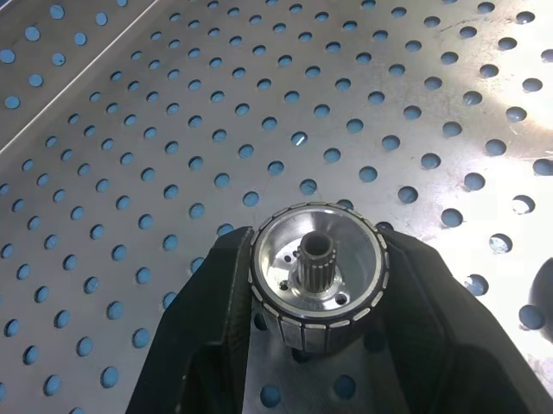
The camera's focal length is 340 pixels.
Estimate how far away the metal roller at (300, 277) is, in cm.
9.1
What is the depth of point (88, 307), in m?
0.126
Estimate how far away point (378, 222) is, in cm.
11.3
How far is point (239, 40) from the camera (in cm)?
17.0
